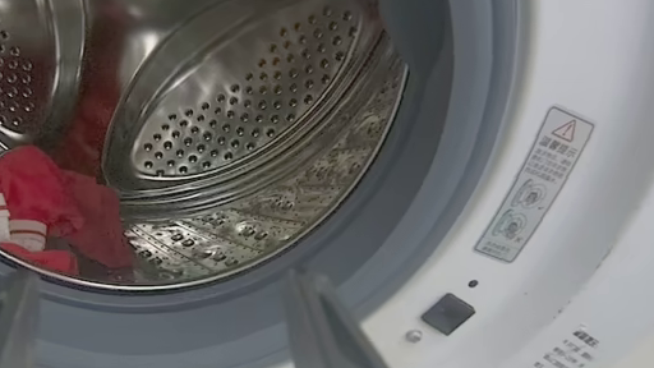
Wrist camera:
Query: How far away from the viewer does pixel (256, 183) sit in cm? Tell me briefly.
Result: Along the camera's viewing axis, pixel (256, 183) is 73.5 cm out.
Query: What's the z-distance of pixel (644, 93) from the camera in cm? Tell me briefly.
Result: Relative to the camera, pixel (644, 93) sits at a depth of 33.4 cm.
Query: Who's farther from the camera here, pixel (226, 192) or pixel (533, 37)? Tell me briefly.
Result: Between pixel (533, 37) and pixel (226, 192), the one that lies farther from the camera is pixel (226, 192).
